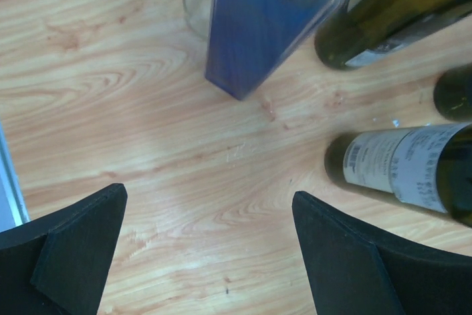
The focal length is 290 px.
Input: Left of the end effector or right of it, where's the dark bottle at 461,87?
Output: Right
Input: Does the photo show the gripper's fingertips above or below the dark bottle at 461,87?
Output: Below
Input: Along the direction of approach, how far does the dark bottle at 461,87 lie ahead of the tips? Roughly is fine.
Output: About 20 centimetres
